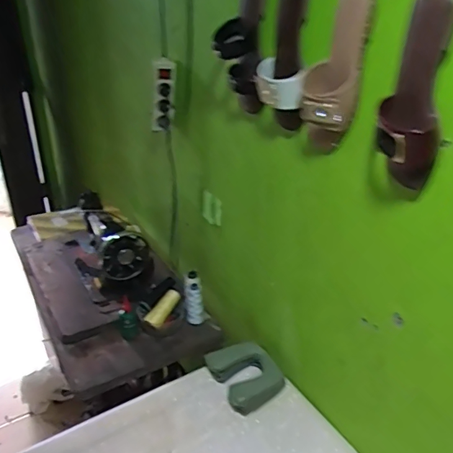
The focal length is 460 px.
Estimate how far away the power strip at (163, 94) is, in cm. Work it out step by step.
Opposite edges: (165, 57), (162, 131)
True size ≈ 19.1 cm
Size in pixels = sqrt((165 - 162)^2 + (131 - 57)^2) = 74 px
Distance = focal length * true size / size in pixels = 460 * 19.1 / 74 = 118.7 cm
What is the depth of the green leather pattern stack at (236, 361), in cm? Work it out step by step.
Opposite edges: (219, 349), (256, 409)
True size ≈ 16.1 cm
Size in pixels = sqrt((256 - 219)^2 + (409 - 349)^2) = 70 px
Distance = focal length * true size / size in pixels = 460 * 16.1 / 70 = 105.8 cm
